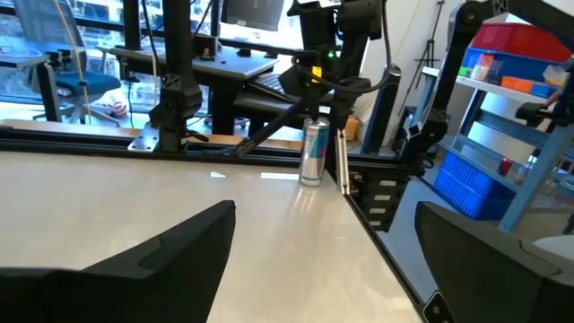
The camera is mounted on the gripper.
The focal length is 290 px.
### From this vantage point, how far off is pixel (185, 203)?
51 cm.

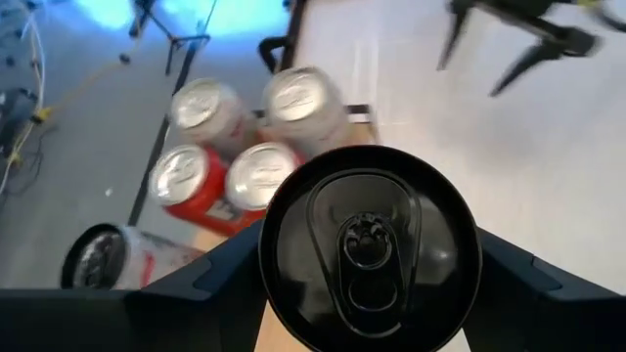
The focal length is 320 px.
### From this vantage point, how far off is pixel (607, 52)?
46 cm.

